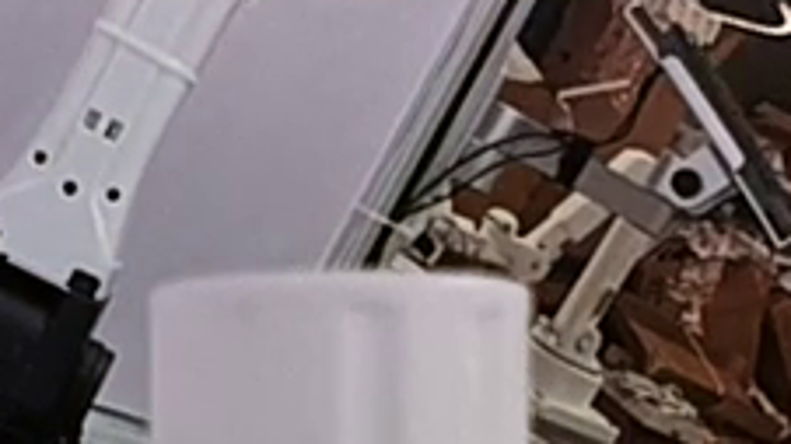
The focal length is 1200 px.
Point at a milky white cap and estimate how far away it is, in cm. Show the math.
Position in the image: (341, 410)
Edges: (152, 409), (526, 409)
Span in pixels = 526 - 152 = 374 px
True span: about 2.0 cm
Depth = focal length * true span / span in pixels = 1200 * 2.0 / 374 = 6.4 cm
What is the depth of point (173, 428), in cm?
6.4
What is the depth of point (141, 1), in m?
0.468
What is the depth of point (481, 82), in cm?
77.1
